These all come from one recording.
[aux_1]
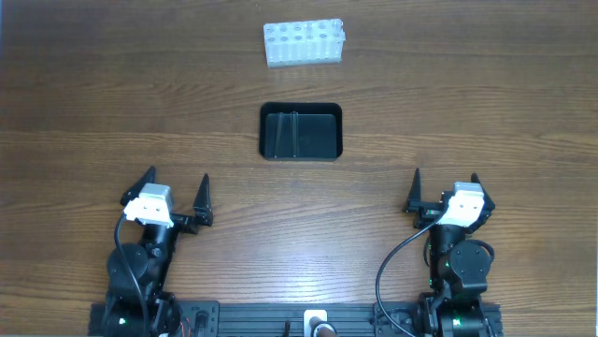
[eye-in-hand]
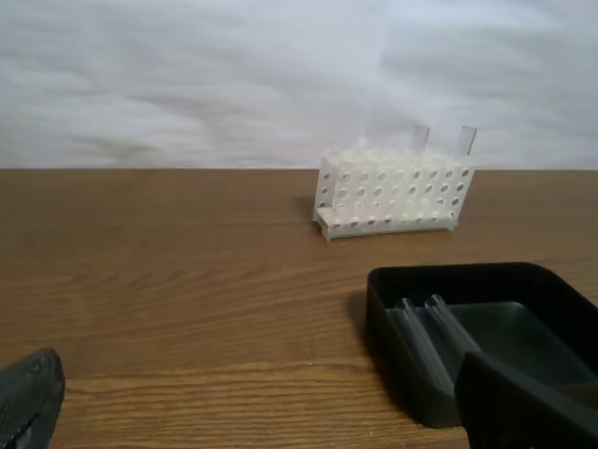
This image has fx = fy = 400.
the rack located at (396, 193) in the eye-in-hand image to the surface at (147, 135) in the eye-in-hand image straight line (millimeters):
363
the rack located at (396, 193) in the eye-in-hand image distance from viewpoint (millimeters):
486
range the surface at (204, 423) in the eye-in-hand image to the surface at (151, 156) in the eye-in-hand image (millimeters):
439
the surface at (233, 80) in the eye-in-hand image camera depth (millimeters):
569
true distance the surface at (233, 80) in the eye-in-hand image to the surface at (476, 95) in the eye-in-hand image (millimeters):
386
